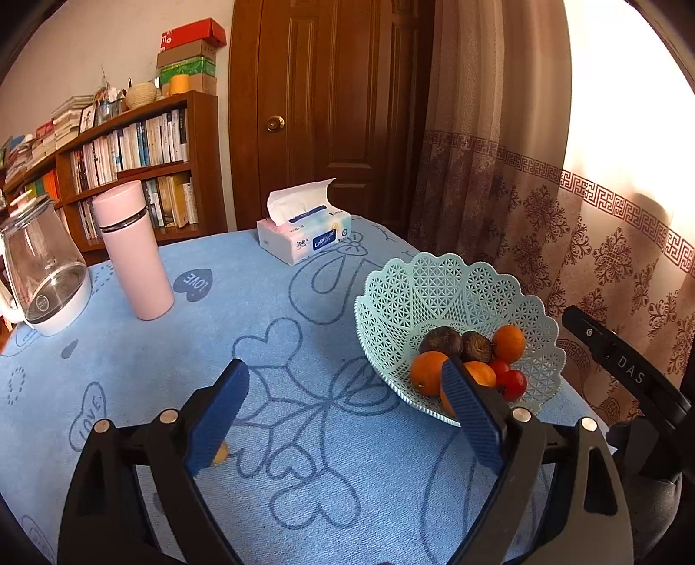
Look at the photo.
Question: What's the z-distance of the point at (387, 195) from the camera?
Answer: about 1.142 m

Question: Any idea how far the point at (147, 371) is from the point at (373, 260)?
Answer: about 0.332 m

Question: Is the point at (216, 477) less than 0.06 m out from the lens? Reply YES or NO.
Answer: NO

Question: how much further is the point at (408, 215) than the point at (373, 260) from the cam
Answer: about 0.804 m

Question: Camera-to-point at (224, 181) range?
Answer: about 1.014 m

